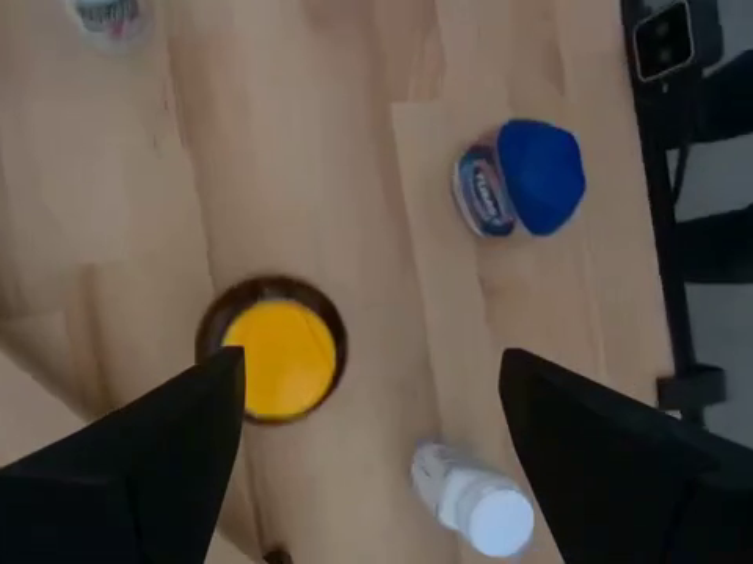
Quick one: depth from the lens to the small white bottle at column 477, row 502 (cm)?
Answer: Around 28.2 centimetres.
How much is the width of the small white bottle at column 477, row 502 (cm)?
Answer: That'd be about 4.2 centimetres.
